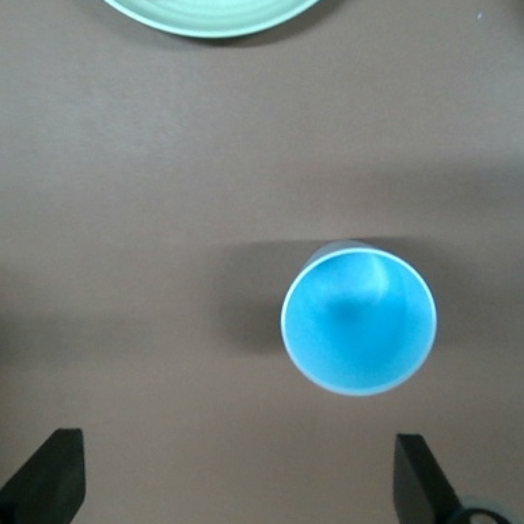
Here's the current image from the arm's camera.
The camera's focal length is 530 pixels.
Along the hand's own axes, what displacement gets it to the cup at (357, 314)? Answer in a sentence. Reaching the cup at (357, 314) means the fingers travel 2.6 inches to the right, 0.5 inches up and 7.3 inches forward.
